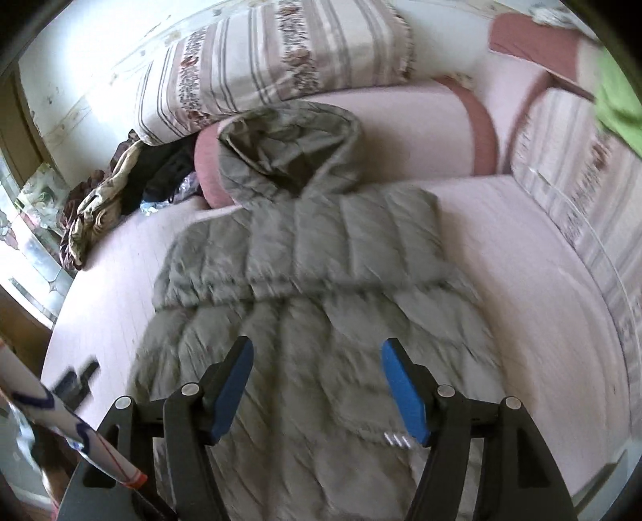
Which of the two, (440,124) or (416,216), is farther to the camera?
(440,124)

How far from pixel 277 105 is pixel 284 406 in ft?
1.682

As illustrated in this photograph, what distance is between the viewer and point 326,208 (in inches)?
13.07

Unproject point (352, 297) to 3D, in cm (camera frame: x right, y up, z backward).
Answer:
(4.6, -2.7, -31.1)

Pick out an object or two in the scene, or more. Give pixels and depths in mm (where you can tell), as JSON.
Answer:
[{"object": "jacket", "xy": [321, 281], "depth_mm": 315}, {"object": "green cloth", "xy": [618, 108]}]

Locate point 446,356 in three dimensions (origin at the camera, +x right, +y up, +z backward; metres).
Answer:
(0.137, -0.084, -0.226)

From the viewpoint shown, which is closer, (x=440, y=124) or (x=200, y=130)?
(x=440, y=124)

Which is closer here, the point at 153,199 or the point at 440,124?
the point at 440,124

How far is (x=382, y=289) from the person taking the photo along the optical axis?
308 millimetres

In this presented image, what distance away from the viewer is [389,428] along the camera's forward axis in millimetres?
193

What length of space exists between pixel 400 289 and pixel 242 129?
15.97 inches

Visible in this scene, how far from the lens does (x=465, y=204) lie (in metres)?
0.435

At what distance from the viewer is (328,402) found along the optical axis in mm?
223

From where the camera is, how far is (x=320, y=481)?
0.166 m

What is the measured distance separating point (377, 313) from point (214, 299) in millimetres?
228

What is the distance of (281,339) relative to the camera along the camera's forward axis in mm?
291

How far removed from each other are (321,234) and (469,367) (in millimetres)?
244

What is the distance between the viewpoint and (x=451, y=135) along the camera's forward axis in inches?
18.37
